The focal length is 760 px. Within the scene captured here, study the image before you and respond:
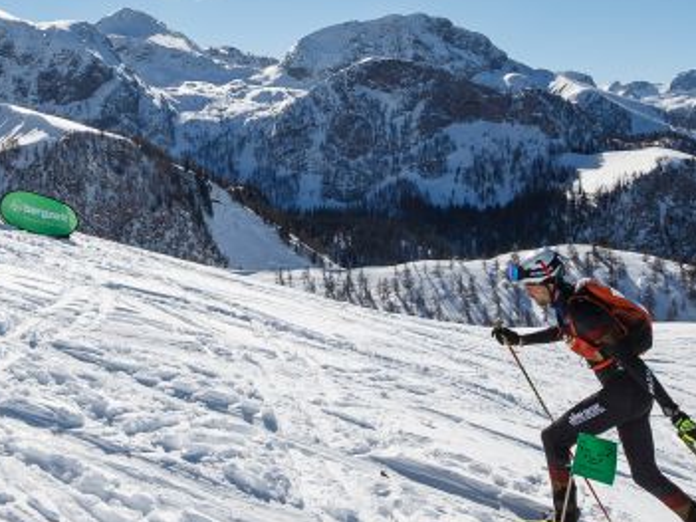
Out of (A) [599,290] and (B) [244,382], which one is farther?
(B) [244,382]

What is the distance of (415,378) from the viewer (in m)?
14.2

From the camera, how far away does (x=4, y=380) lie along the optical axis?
9116 millimetres

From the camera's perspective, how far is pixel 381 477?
910 cm

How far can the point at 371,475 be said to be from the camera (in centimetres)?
909

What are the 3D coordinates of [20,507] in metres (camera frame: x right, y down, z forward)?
(-2.84, 2.09, 6.48)

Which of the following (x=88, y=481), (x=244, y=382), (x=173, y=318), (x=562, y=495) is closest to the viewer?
(x=88, y=481)

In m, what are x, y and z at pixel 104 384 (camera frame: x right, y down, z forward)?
(-3.22, 1.59, 9.77)

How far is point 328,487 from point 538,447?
4.15 metres

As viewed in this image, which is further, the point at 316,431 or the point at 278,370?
the point at 278,370

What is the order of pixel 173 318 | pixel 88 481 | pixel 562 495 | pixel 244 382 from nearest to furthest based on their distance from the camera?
pixel 88 481
pixel 562 495
pixel 244 382
pixel 173 318

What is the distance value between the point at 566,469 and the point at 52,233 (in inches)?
703

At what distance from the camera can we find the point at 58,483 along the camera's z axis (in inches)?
277

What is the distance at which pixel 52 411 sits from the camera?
28.0 ft

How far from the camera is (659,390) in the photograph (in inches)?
337

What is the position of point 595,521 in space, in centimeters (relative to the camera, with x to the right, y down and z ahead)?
(239, 260, 936)

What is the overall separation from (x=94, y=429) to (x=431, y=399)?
6051mm

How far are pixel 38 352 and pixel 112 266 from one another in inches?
335

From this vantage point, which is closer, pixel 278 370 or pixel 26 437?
pixel 26 437

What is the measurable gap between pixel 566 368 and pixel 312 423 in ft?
33.1

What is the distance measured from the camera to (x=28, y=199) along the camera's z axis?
22577 mm

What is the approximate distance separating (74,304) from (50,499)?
7.29 metres

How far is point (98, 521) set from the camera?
6.65 metres
